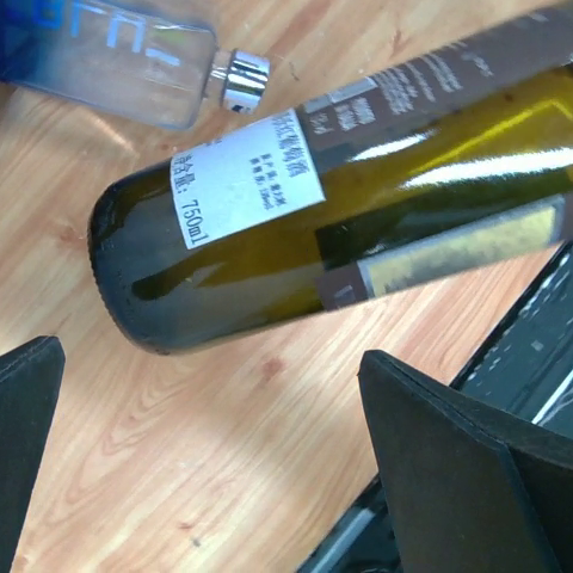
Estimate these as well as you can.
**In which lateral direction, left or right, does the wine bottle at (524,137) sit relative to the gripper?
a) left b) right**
b

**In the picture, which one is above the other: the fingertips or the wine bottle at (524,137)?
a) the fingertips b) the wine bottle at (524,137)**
b

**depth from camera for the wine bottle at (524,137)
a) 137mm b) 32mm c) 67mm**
a

